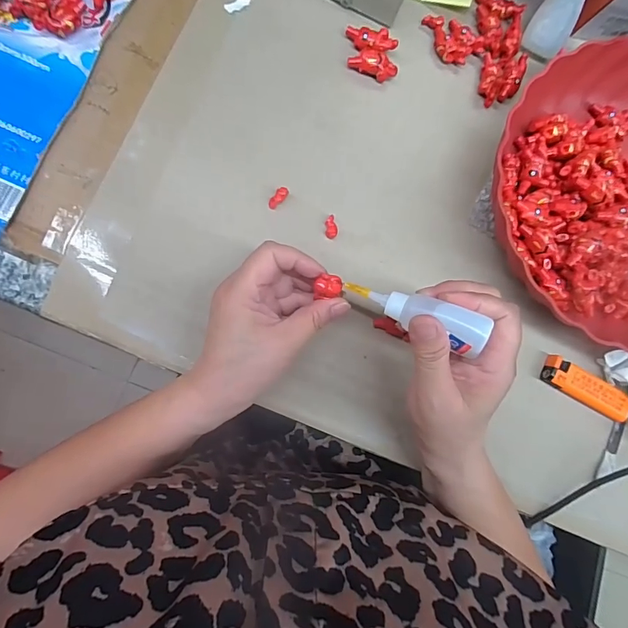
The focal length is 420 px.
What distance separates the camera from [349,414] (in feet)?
1.087

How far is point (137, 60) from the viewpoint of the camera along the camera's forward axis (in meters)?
0.323

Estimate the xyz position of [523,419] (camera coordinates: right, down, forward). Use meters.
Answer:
(0.176, 0.089, 0.351)

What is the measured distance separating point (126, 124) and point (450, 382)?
0.298 m

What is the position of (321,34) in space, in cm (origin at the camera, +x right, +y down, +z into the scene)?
(0.6, -23.4, 34.8)

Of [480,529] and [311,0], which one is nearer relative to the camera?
[480,529]

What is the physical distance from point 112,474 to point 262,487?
0.333 ft

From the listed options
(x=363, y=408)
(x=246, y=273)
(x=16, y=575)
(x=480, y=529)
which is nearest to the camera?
(x=16, y=575)

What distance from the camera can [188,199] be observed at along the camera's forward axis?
320mm

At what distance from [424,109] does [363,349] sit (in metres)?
0.214

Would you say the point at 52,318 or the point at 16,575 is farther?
the point at 52,318

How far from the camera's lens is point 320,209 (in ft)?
1.099

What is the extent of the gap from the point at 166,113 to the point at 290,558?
0.317m

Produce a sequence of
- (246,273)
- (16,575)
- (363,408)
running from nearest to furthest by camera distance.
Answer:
(16,575) → (246,273) → (363,408)

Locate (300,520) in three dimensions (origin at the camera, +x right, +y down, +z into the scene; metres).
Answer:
(-0.007, 0.110, 0.221)

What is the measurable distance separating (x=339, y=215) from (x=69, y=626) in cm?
29.1

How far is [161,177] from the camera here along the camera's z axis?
0.317 metres

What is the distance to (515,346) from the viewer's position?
0.785 feet

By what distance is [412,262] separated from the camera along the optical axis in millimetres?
343

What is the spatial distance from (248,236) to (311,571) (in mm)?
229

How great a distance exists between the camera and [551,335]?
0.353 meters

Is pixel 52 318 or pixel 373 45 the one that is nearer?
pixel 52 318

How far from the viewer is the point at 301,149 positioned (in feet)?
1.115
